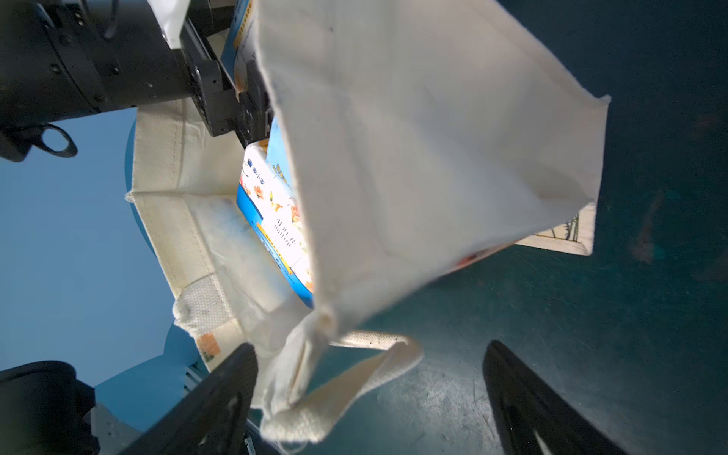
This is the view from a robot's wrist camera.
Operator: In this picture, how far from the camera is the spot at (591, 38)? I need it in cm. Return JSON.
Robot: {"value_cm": 26.0}
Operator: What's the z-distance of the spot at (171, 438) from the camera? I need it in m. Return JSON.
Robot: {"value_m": 0.066}
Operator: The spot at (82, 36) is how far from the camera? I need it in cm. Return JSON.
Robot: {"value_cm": 13.8}
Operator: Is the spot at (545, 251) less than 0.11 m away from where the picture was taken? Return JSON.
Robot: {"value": false}
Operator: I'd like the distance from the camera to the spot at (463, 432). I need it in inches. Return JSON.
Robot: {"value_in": 10.8}
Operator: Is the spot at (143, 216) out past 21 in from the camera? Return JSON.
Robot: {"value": false}
